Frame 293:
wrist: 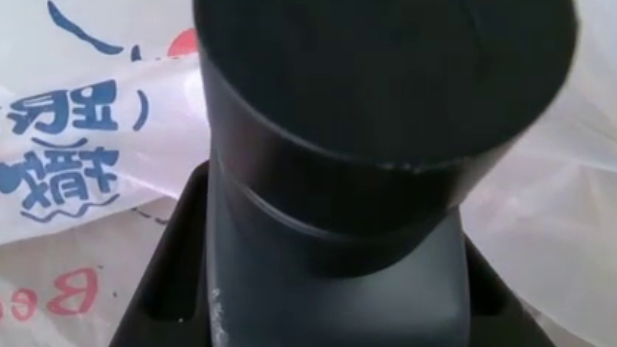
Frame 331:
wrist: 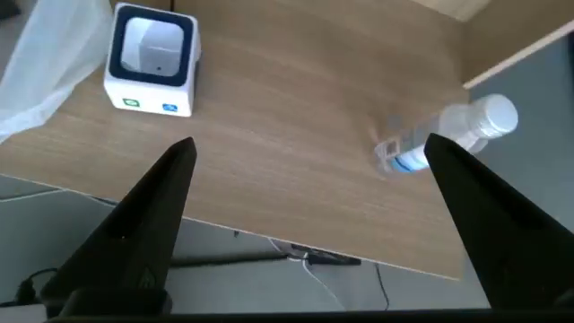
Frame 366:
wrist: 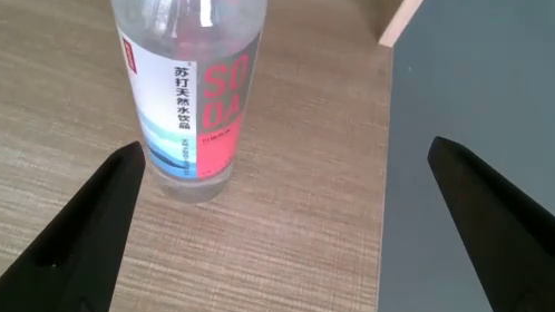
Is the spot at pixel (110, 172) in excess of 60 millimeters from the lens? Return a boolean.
true
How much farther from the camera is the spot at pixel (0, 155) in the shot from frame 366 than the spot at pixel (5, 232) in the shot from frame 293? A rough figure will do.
88 millimeters
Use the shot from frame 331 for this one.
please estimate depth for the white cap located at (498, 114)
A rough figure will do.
289 millimeters
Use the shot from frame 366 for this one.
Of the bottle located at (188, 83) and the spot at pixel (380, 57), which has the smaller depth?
the bottle located at (188, 83)
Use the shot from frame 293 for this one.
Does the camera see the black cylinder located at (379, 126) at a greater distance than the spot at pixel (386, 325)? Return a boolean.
false
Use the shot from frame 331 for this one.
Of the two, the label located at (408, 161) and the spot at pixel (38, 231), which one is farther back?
the spot at pixel (38, 231)
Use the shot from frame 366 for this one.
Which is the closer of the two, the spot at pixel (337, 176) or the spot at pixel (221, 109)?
the spot at pixel (221, 109)
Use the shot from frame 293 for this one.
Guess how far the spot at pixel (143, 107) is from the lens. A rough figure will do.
162 millimeters
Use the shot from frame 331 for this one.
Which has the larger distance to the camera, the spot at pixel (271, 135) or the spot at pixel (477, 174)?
the spot at pixel (271, 135)
